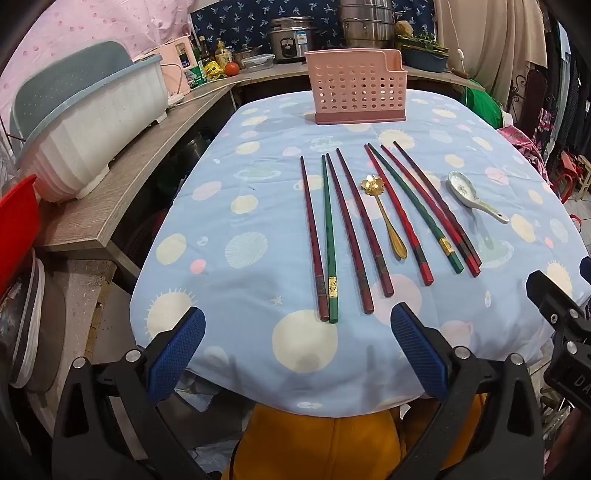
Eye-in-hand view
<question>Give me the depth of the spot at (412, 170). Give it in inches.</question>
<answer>~11 inches.</answer>
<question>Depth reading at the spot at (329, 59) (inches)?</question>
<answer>~12 inches.</answer>
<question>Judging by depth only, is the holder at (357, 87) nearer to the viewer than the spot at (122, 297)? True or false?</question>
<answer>False.</answer>
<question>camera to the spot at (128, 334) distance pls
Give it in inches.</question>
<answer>~11 inches.</answer>
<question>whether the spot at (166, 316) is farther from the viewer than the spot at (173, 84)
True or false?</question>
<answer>False.</answer>
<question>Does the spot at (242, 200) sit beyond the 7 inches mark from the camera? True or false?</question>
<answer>True.</answer>
